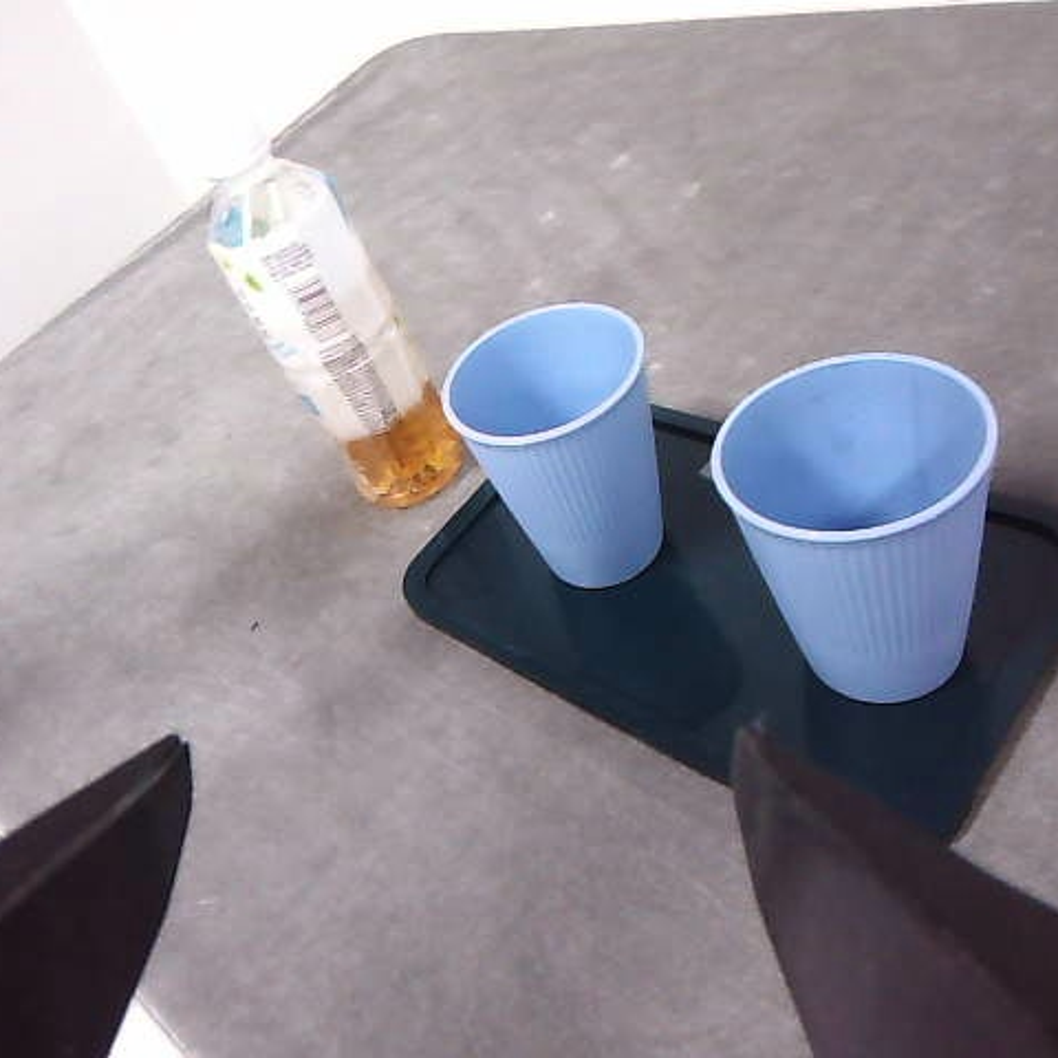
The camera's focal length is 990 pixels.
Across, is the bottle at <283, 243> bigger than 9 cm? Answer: no
